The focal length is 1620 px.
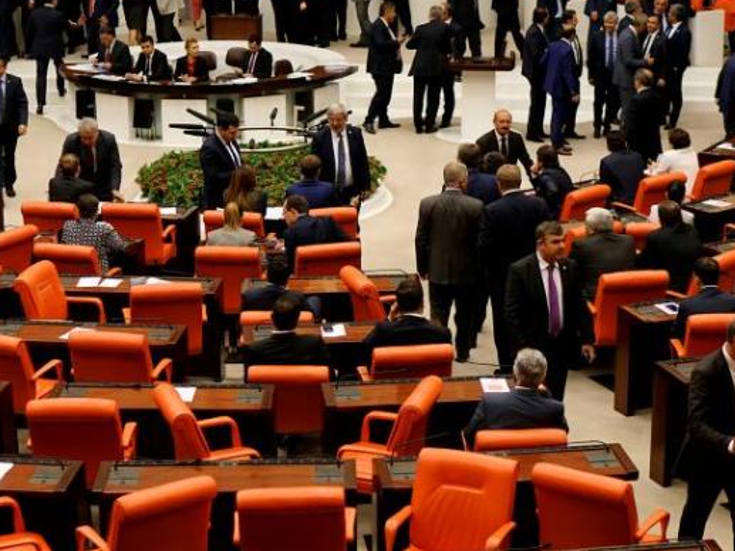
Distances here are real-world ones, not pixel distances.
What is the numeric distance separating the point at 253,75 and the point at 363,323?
6821 millimetres

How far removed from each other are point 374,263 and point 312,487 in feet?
21.2

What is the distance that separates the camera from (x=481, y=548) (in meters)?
6.83

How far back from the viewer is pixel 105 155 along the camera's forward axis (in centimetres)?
1291

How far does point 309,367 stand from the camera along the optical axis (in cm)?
844

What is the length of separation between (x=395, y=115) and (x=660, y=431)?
398 inches

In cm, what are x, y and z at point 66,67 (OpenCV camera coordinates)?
(-319, -221, 1706)

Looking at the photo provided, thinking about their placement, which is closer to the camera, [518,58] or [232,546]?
[232,546]

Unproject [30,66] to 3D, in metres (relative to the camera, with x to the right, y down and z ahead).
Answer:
(-4.26, -2.65, 20.34)

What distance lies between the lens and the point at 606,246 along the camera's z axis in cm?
1026

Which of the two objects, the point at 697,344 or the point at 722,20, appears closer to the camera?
the point at 697,344

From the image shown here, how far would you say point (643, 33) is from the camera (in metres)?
15.9

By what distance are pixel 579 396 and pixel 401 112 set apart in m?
8.76

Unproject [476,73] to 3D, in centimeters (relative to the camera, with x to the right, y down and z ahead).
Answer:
(137, -253, 2011)

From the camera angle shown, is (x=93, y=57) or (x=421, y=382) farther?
(x=93, y=57)

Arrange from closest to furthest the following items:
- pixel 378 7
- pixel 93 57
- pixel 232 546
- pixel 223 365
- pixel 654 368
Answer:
1. pixel 232 546
2. pixel 654 368
3. pixel 223 365
4. pixel 93 57
5. pixel 378 7

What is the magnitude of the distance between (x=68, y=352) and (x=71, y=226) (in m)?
1.99

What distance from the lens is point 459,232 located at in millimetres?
10413

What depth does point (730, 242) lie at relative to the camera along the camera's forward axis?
11.8 meters

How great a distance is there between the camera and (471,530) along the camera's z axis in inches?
272

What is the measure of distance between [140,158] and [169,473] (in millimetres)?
9678

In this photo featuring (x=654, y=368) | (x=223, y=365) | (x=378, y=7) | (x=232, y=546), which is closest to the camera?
(x=232, y=546)

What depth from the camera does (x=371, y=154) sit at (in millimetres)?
16565
